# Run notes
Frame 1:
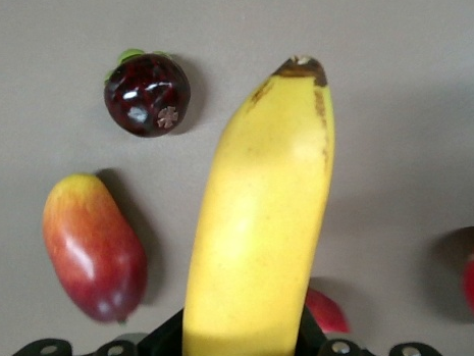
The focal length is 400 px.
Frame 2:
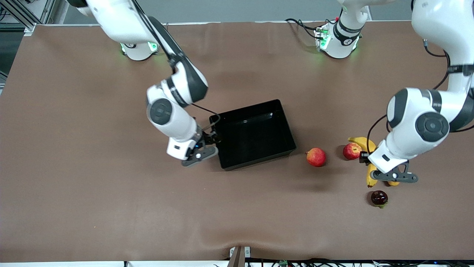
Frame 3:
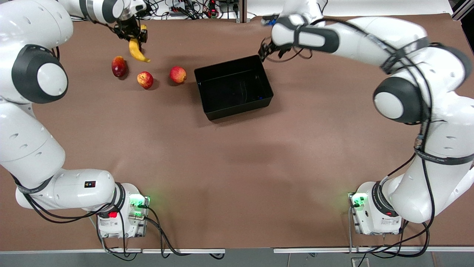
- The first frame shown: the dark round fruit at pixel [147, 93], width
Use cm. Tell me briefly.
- Best guess: 5.9 centimetres.
